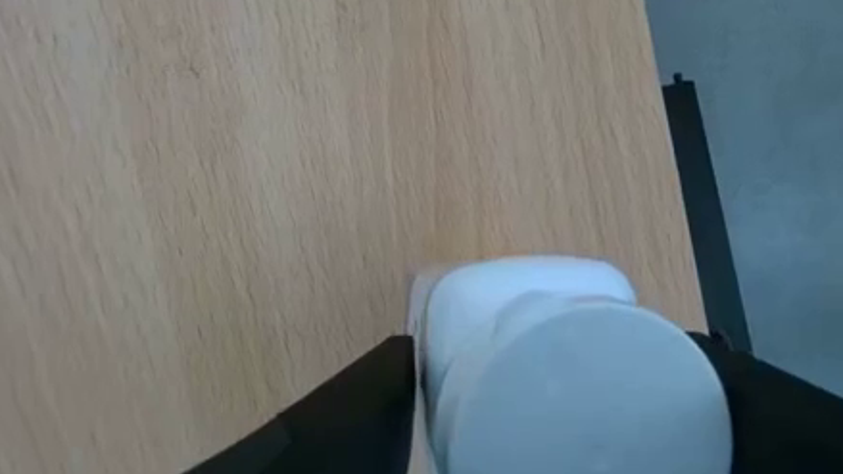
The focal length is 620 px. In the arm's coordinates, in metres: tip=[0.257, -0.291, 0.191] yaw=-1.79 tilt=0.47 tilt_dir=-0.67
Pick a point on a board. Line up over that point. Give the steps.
Board: pixel (162, 152)
Where the gripper would land: (546, 368)
Gap right in the image: about -0.077 m
Gap up in the image: about 0.045 m
Image right, in the arm's axes = (cos(yaw), sin(yaw)) = (cos(-1.79), sin(-1.79)) = (-0.217, -0.976)
Image up, in the arm's axes = (-sin(yaw), cos(yaw)) = (0.976, -0.217)
Move = gap right * image right + gap up * image up = -0.077 * (-0.217, -0.976) + 0.045 * (0.976, -0.217) = (0.061, 0.065) m
Goal = tip + move = (0.257, -0.291) + (0.061, 0.065) = (0.318, -0.226) m
Distance to move = sqrt(0.061^2 + 0.065^2) = 0.089 m
Lined up already (within 0.02 m)? 0.089 >= 0.02, so no
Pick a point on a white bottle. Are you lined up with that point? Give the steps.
White bottle: pixel (544, 403)
Where the gripper would land: (546, 368)
Gap right in the image: about -0.010 m
Gap up in the image: about -0.001 m
Image right, in the arm's axes = (cos(yaw), sin(yaw)) = (cos(-1.79), sin(-1.79)) = (-0.217, -0.976)
Image up, in the arm's axes = (-sin(yaw), cos(yaw)) = (0.976, -0.217)
Move = gap right * image right + gap up * image up = -0.010 * (-0.217, -0.976) + (-0.001) * (0.976, -0.217) = (0.001, 0.010) m
Goal = tip + move = (0.257, -0.291) + (0.001, 0.010) = (0.258, -0.281) m
Distance to move = sqrt(0.001^2 + 0.010^2) = 0.010 m
Lined up (within 0.02 m)? 0.010 < 0.02, so yes
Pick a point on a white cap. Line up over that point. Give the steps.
White cap: pixel (698, 440)
Where the gripper would land: (546, 368)
Gap right in the image: about 0.011 m
Gap up in the image: about -0.006 m
Image right, in the arm's axes = (cos(yaw), sin(yaw)) = (cos(-1.79), sin(-1.79)) = (-0.217, -0.976)
Image up, in the arm's axes = (-sin(yaw), cos(yaw)) = (0.976, -0.217)
Move = gap right * image right + gap up * image up = 0.011 * (-0.217, -0.976) + (-0.006) * (0.976, -0.217) = (-0.008, -0.009) m
Goal = tip + move = (0.257, -0.291) + (-0.008, -0.009) = (0.249, -0.300) m
Distance to move = sqrt((-0.008)^2 + (-0.009)^2) = 0.012 m
Lined up already (within 0.02 m)? 0.012 < 0.02, so yes
